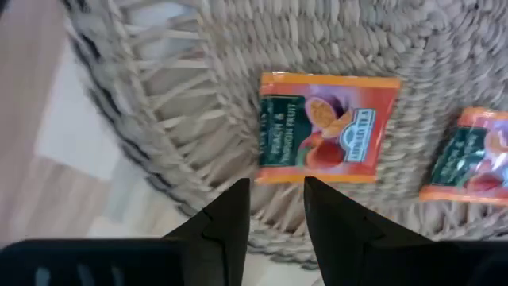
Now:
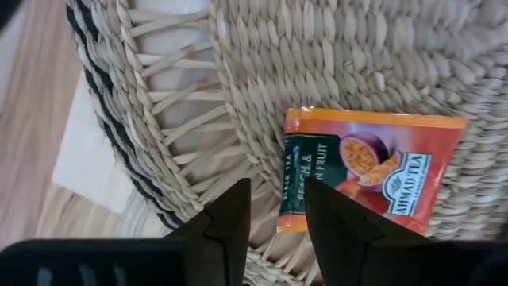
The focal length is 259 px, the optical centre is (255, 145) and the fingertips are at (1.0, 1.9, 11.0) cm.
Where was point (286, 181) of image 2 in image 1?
[262, 137]
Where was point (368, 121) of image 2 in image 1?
[328, 83]
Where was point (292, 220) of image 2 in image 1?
[268, 173]
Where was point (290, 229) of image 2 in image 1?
[266, 182]
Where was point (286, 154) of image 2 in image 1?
[261, 113]
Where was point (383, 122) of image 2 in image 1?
[339, 84]
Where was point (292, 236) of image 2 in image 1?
[268, 188]
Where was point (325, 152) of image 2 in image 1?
[294, 111]
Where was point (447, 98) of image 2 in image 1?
[386, 64]
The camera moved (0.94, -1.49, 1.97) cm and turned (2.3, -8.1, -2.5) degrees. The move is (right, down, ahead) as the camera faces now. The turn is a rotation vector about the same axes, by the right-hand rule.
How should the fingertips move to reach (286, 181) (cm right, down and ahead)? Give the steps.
Same point in image 1: (262, 137)
Lens distortion: small
With the camera's turn undone = (262, 137) rotated by (-2.3, 8.1, 2.5) degrees = (299, 148)
Disparity in y = 148 − 181 = -33 px
Pixels from centre = 148 − 145 = 3 px
Depth = (focal length × move down − pixels from centre × move ahead) ÷ disparity = (259 × (-1.49) − 3 × 1.97) ÷ (-33) = (-385.91 − 5.91) ÷ (-33) = -391.82 ÷ (-33) = 11.9 cm
Right of the camera = (x − centre x) × depth ÷ focal length = (286 − 255) × 11.9 ÷ 259 = 1.4 cm
Down from the camera = (y − centre y) × depth ÷ focal length = (181 − 145) × 11.9 ÷ 259 = 1.7 cm
Offset = (right, down, depth) − fingertips = (1.4, 1.7, 11.9) − (1.0, 1.9, 11.0) = (0.4, -0.2, 0.9) cm
If I closed now, would that point be between the fingertips? maybe
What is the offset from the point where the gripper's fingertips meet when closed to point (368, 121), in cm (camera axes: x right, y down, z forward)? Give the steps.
Same point in image 1: (328, 83)
Lens distortion: small
With the camera's turn undone = (328, 83) rotated by (-2.3, 8.1, 2.5) degrees = (371, 95)
Disparity in y = 95 − 121 = -26 px
Pixels from centre = 95 − 145 = -50 px
Depth = (focal length × move down − pixels from centre × move ahead) ÷ disparity = (259 × (-1.49) − (-50) × 1.97) ÷ (-26) = (-385.91 − (-98.5)) ÷ (-26) = -287.41 ÷ (-26) = 11.1 cm
Right of the camera = (x − centre x) × depth ÷ focal length = (368 − 255) × 11.1 ÷ 259 = 4.8 cm
Down from the camera = (y − centre y) × depth ÷ focal length = (121 − 145) × 11.1 ÷ 259 = -1.0 cm
Offset = (right, down, depth) − fingertips = (4.8, -1.0, 11.1) − (1.0, 1.9, 11.0) = (3.8, -2.9, 0.1) cm
If I closed now, would that point be between the fingertips? no
